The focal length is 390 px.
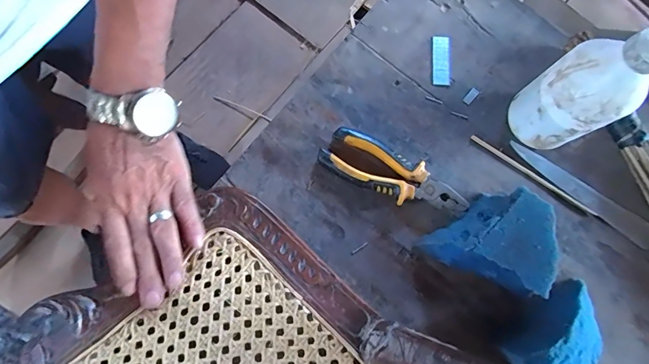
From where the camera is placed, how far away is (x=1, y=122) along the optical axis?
518mm

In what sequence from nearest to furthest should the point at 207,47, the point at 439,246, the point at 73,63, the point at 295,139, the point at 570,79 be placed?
the point at 570,79
the point at 439,246
the point at 295,139
the point at 73,63
the point at 207,47

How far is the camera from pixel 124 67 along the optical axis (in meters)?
0.329

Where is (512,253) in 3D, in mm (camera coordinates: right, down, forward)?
(176, 67, 363)

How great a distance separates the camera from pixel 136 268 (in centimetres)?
34.7

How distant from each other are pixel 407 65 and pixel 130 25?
0.951ft

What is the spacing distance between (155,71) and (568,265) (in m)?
0.456

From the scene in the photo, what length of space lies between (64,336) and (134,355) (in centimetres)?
6.7

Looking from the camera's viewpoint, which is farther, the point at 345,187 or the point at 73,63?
the point at 73,63

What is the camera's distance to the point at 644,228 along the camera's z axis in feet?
1.389

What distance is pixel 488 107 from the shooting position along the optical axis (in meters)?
0.447

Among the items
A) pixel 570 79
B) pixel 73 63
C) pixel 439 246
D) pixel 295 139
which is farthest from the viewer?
pixel 73 63

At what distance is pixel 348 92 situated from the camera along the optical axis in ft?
1.449

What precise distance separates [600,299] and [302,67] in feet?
3.253

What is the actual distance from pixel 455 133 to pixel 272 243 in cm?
23.8

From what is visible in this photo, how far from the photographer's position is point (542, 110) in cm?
37.5

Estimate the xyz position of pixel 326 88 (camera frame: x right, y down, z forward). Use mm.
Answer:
(2, -107, 442)

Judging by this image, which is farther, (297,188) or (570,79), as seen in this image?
(297,188)

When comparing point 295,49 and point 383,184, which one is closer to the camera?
point 383,184

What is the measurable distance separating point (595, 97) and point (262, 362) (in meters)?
0.364

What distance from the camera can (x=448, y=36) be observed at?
458 millimetres

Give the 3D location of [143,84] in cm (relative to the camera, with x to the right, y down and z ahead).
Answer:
(-16.1, -8.8, 34.6)

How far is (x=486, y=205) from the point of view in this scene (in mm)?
393
